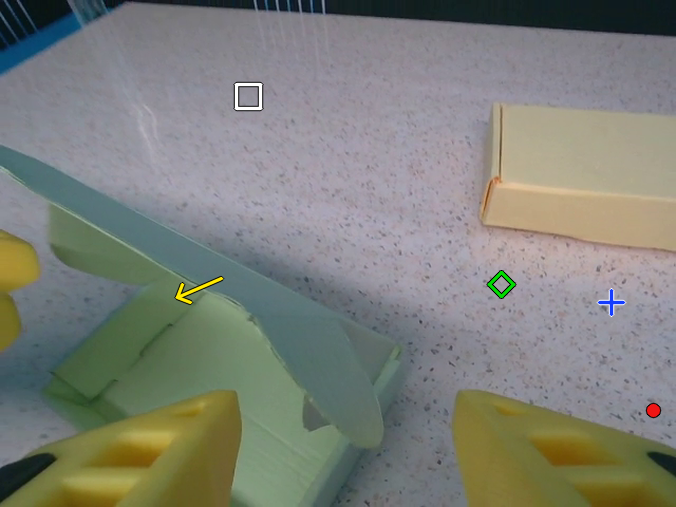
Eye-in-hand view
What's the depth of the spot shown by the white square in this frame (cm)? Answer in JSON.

{"answer_cm": 45.4}

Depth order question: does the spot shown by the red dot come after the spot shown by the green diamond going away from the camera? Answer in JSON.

{"answer": false}

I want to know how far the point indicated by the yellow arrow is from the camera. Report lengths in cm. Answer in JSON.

{"answer_cm": 26.4}

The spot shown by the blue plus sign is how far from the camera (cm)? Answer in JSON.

{"answer_cm": 25.6}

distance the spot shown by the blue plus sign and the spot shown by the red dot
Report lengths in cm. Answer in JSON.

{"answer_cm": 6.7}

